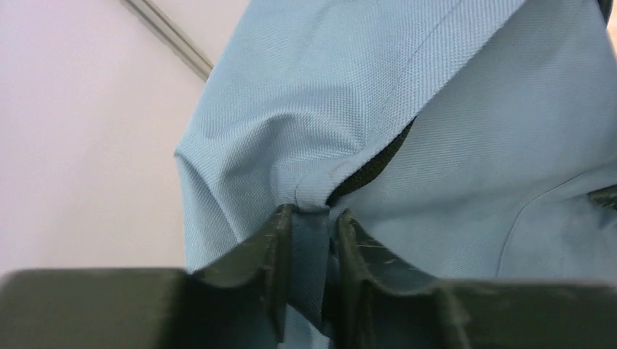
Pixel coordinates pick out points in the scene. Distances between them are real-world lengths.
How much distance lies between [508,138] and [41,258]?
49.5 centimetres

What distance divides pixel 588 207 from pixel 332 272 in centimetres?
22.7

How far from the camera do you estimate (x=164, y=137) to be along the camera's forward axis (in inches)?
22.81

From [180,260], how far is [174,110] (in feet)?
0.95

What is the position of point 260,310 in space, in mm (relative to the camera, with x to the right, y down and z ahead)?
(-11, 29, 67)

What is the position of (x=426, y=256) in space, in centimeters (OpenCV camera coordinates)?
(6.9, 5.0, 19.1)

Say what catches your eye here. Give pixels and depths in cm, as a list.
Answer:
- student bag (327,87): 12.9 cm
- black zipper (371,166): 13.0 cm

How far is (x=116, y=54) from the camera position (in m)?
0.53

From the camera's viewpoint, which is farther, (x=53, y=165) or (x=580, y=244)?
(x=53, y=165)

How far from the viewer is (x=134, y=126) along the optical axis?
52.7cm

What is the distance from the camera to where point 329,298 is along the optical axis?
0.12m

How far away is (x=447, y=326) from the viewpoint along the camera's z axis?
0.03 m

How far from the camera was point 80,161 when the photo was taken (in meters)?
0.44

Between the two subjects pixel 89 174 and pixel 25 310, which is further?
pixel 89 174

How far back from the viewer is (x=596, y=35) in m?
0.17

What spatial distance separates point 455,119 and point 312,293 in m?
0.12

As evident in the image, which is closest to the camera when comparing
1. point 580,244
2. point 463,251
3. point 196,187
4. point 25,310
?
point 25,310

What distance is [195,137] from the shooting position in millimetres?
131
